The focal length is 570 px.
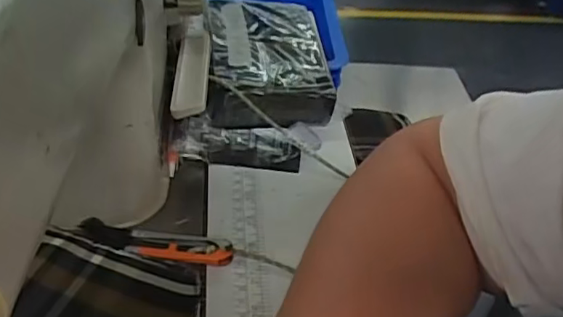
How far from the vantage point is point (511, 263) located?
0.304 m

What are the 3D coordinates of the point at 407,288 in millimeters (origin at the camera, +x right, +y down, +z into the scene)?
(63, 64, 286)

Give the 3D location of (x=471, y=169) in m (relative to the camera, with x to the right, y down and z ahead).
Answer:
(0.102, 0.006, 0.311)

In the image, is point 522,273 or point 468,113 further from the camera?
point 468,113

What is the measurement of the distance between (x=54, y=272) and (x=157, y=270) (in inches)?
2.40

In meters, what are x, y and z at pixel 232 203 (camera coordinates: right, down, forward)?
(-0.036, 0.032, 0.411)

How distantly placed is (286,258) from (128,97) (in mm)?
142

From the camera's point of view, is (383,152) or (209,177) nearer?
(383,152)

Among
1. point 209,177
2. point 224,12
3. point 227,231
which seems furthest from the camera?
point 224,12

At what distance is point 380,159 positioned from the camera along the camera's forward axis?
1.151ft

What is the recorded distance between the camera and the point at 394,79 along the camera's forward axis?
3.633 ft

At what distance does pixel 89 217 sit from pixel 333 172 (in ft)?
0.575

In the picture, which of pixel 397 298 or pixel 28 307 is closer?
pixel 397 298

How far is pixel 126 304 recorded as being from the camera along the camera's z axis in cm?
33.2

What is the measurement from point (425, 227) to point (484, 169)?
43 millimetres

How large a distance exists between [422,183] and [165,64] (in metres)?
0.232

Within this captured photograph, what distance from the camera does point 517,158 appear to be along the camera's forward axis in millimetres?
295

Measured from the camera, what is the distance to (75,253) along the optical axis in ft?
1.158

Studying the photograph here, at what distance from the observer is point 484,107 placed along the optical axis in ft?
1.111

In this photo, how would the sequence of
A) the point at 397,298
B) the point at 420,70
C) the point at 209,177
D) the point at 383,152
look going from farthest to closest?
the point at 420,70, the point at 209,177, the point at 383,152, the point at 397,298

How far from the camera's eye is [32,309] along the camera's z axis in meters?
0.322

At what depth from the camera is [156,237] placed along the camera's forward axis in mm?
371

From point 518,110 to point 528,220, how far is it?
0.071 meters
